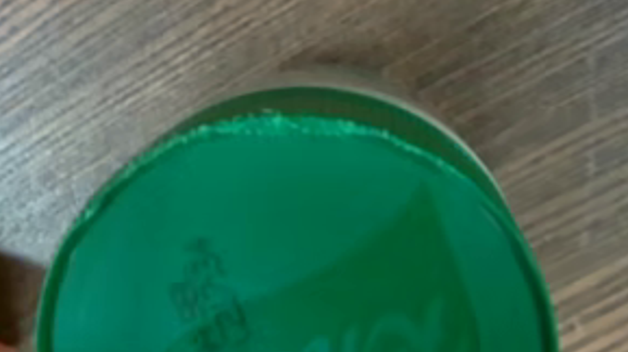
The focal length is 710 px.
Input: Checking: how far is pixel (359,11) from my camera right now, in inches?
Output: It's about 6.2 in away.
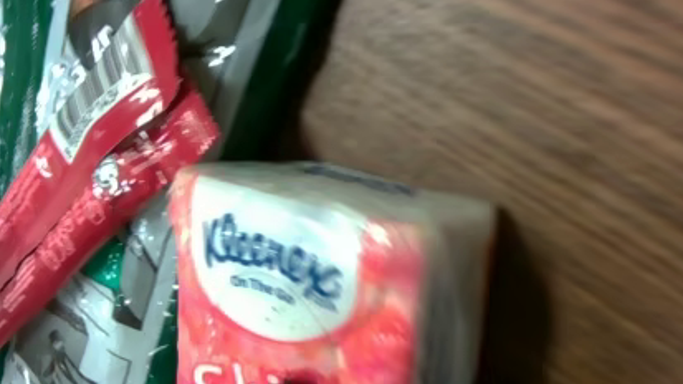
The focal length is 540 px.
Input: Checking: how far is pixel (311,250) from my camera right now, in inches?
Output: It's about 3.2 in away.
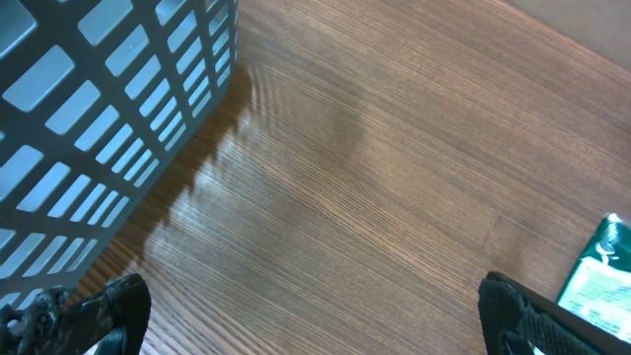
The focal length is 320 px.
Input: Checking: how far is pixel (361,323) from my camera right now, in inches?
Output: It's about 11.2 in away.
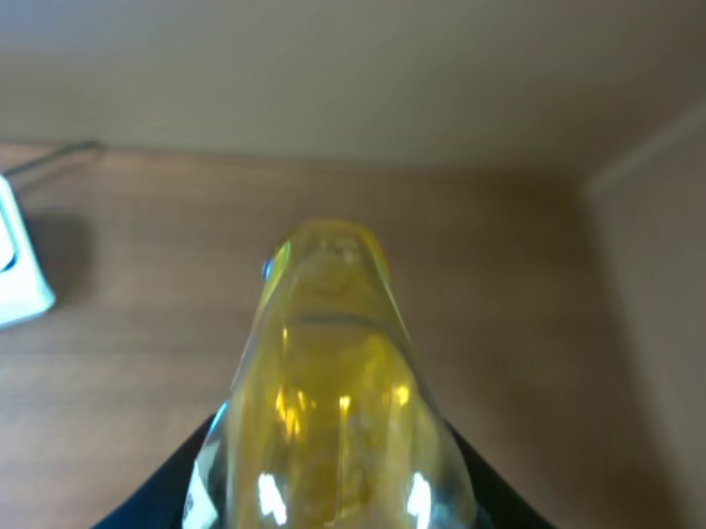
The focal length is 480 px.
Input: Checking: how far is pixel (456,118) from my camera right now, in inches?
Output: It's about 21.1 in away.
